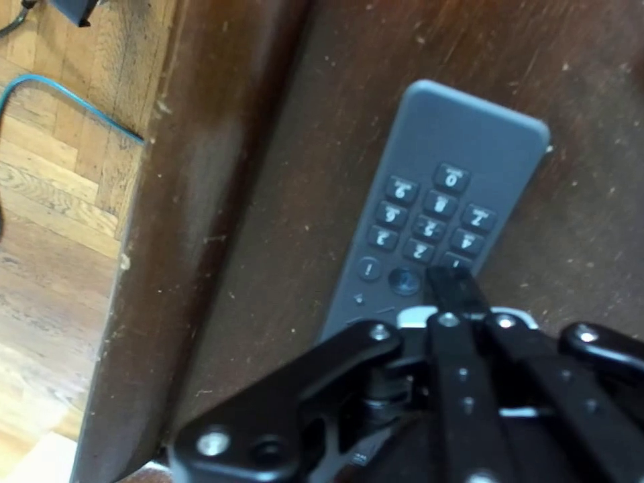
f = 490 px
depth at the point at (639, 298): 18.3 cm
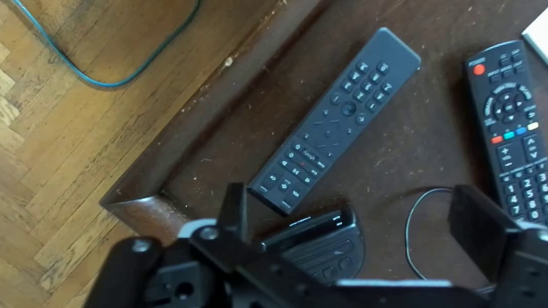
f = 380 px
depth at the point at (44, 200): 103.8 cm
